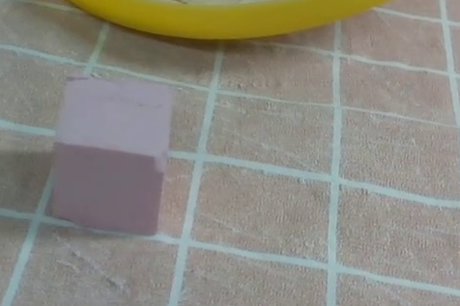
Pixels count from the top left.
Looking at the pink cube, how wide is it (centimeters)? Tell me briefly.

Maybe 3.4 centimetres.

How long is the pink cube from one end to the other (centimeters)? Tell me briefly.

Probably 4.8 centimetres.

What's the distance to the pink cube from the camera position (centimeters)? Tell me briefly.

26.5 centimetres from the camera.

